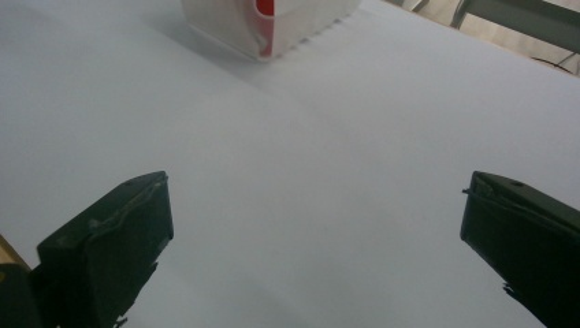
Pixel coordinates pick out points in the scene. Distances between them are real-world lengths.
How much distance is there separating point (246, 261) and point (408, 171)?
148 mm

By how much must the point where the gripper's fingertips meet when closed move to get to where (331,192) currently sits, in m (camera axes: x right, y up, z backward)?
(0.023, -0.015, -0.109)

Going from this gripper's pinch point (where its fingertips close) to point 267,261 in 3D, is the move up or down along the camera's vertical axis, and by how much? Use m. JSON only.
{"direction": "down", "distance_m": 0.054}

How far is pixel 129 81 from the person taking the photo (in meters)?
0.27

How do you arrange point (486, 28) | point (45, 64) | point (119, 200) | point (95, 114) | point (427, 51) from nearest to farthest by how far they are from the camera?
point (119, 200), point (95, 114), point (45, 64), point (427, 51), point (486, 28)

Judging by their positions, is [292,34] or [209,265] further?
[292,34]

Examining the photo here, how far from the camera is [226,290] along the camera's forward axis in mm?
170

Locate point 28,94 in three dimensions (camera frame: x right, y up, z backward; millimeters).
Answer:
(-214, 56, -241)

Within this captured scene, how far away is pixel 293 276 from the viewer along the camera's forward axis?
0.589ft

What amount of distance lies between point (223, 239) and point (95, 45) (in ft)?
0.81

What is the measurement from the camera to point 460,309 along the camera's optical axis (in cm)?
18.1

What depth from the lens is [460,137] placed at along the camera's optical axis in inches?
10.90

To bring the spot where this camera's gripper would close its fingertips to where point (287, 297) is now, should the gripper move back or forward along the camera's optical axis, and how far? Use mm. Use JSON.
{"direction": "forward", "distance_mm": 60}

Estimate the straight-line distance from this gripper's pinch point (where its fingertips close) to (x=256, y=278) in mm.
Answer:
93

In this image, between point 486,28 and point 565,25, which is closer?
point 565,25

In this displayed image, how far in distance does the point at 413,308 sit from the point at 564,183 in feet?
0.63

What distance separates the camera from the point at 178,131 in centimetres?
23.8

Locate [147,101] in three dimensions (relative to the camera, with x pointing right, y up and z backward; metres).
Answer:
(-0.122, 0.053, -0.254)

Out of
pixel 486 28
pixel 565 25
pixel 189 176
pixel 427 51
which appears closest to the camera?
pixel 189 176

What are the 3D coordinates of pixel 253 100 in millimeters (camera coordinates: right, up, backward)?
(-33, 58, -271)

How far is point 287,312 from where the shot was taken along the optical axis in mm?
167

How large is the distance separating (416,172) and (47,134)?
0.29m

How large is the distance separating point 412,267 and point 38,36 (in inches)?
15.39

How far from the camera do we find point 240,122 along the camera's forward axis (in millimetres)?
253

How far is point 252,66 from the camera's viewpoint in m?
0.30

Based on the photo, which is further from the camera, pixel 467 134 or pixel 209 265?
pixel 467 134

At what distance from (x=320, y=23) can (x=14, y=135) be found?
0.31 m
